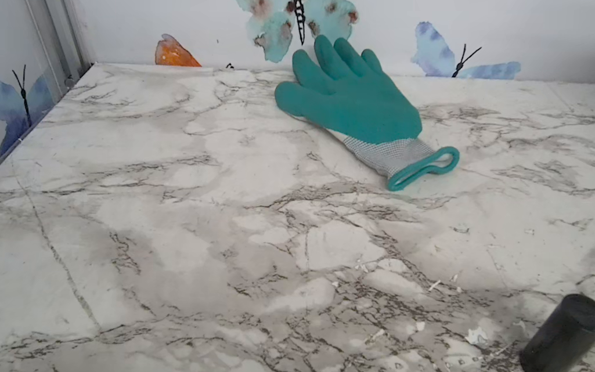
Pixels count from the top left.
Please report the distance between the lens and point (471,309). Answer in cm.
Roughly 22.8 cm
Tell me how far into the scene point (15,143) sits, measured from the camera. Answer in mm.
Roughly 420 mm
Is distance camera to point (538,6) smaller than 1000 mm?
Yes
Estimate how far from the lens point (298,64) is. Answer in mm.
Roughly 426 mm
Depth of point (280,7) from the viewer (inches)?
Roughly 17.7 in
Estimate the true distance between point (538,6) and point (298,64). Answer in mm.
Roughly 273 mm
